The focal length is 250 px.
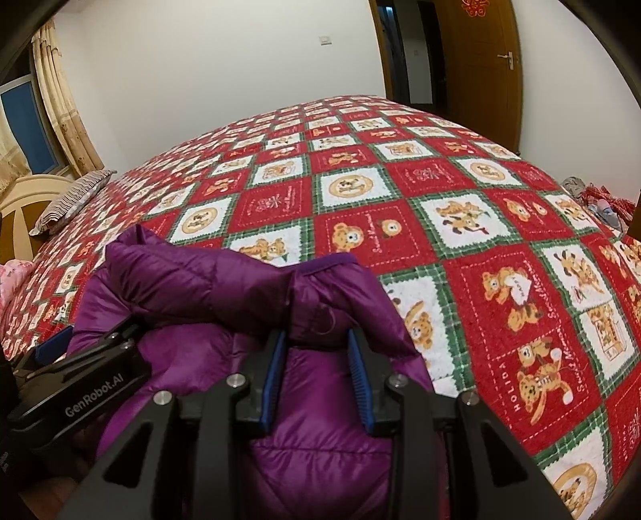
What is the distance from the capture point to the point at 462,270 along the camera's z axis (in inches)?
6.04

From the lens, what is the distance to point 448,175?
24.6 centimetres

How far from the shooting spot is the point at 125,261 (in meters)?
0.106

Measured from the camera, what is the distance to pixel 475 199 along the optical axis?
0.676 feet

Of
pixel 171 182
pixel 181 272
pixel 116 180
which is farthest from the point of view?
pixel 116 180

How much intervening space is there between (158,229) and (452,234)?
362mm

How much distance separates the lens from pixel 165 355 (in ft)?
0.337

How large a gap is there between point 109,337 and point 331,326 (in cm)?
12.0

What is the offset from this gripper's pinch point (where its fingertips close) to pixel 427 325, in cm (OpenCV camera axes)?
(6.8, -0.5, 0.5)

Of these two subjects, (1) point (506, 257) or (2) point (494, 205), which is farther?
(2) point (494, 205)

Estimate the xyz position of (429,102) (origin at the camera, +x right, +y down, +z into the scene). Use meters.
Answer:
(1.876, -2.759, 2.921)

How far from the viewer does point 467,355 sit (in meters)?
0.114

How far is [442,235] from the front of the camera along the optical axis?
18.3 centimetres

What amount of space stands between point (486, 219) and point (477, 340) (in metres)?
0.128

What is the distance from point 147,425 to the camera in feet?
0.161

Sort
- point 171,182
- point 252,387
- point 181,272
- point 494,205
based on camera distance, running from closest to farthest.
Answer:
point 252,387, point 181,272, point 494,205, point 171,182

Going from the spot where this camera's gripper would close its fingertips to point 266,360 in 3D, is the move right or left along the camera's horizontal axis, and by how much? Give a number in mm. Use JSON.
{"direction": "left", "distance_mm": 18}

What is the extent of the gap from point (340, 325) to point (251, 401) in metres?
0.056

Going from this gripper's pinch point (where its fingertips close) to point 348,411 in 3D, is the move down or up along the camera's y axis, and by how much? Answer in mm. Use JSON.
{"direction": "down", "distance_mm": 20}

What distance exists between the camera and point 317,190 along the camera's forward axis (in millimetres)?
275

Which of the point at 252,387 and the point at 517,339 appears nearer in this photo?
the point at 252,387

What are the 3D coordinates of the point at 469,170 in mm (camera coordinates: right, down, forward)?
(202, -133, 250)

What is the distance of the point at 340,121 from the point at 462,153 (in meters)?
0.331

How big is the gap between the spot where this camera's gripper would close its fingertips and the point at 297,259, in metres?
0.090

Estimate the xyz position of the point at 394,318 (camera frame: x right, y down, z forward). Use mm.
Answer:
(39, 22, 113)

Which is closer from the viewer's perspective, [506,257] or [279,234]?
[506,257]

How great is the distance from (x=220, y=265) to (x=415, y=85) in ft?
13.848
